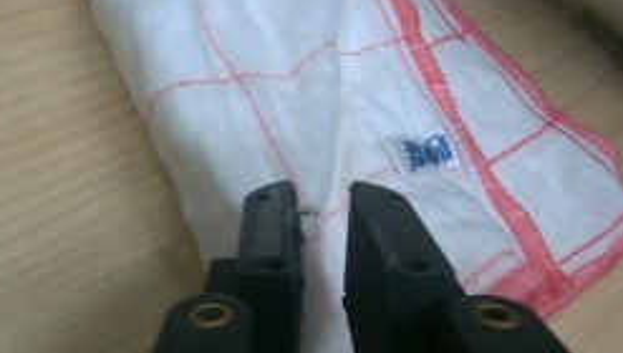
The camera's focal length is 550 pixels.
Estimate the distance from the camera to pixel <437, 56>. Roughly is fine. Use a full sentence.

From the look of it, pixel <437, 56> is 202 mm from the camera.

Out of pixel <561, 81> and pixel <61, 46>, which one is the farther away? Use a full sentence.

Given pixel <561, 81> and pixel <61, 46>, the farther one from the lens is pixel <561, 81>.

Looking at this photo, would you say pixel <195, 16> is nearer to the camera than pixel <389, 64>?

yep

